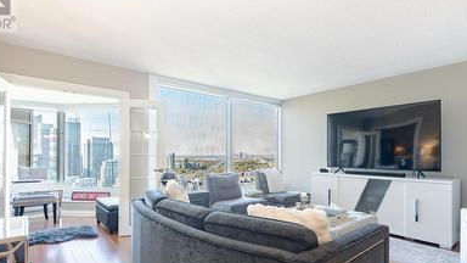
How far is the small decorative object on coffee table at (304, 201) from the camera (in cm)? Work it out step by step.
Edge pixels: (303, 191), (303, 209)
Physical size ~ 22.2 cm
Size in the image = 209 - 191 = 18 px
Focal length ~ 270 px
Distance = focal length * physical size / size in the image = 270 * 22.2 / 18 = 333.0 cm
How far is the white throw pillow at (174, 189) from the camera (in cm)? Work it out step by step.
Edge pixels: (164, 192), (186, 192)
Physical size ~ 22.1 cm
Size in the image = 186 - 164 = 22 px
Distance = focal length * physical size / size in the image = 270 * 22.1 / 22 = 271.2 cm
